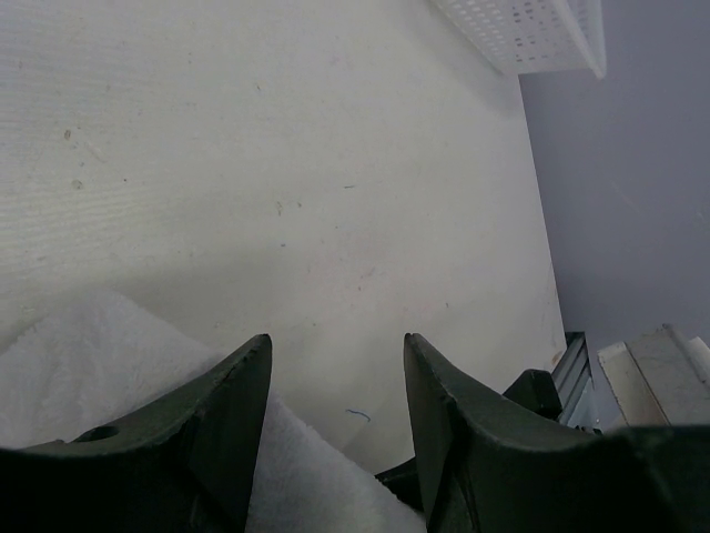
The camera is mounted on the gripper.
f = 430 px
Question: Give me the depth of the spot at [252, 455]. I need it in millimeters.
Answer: 119mm

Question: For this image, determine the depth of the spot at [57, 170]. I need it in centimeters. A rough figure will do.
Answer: 16cm

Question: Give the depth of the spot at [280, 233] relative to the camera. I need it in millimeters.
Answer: 233mm

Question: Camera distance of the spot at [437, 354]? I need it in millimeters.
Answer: 124mm

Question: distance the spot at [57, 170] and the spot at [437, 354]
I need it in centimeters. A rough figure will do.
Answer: 15cm

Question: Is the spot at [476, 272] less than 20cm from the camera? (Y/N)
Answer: N

